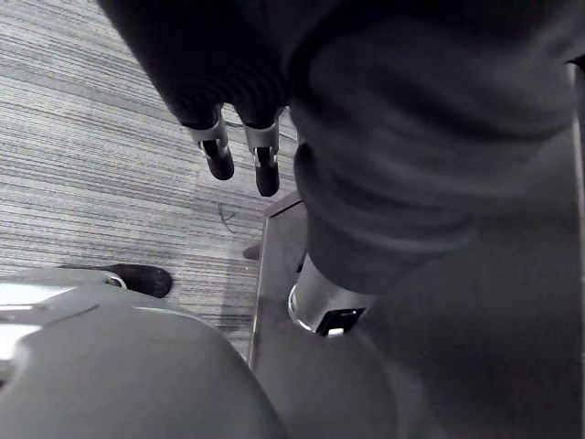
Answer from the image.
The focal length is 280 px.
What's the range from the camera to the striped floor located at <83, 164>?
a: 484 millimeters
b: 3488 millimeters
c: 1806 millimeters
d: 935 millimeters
a
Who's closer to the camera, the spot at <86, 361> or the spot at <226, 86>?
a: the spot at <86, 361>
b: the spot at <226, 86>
b
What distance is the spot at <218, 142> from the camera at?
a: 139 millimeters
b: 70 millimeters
a
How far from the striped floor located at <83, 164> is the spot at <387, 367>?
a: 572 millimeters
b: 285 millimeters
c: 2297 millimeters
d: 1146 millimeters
a
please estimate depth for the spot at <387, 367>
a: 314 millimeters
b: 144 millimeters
b
